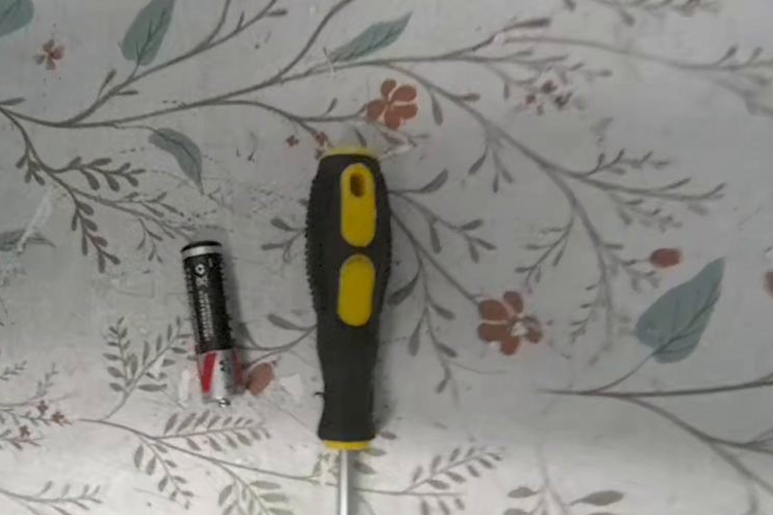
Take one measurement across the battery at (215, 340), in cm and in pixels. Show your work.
True span ≈ 4.7 cm
Edges: (199, 241), (226, 399)
Span in the image = √((226 − 199)² + (399 − 241)²) = 160 px
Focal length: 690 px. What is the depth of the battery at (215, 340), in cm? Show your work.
Distance = focal length × true span ÷ span in the image = 690 × 4.7 ÷ 160 = 20.3 cm
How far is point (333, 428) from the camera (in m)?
0.205
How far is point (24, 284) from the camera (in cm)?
24.3
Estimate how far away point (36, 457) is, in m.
0.237
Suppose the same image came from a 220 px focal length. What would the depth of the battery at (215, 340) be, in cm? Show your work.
Distance = focal length × true span ÷ span in the image = 220 × 4.7 ÷ 160 = 6.5 cm
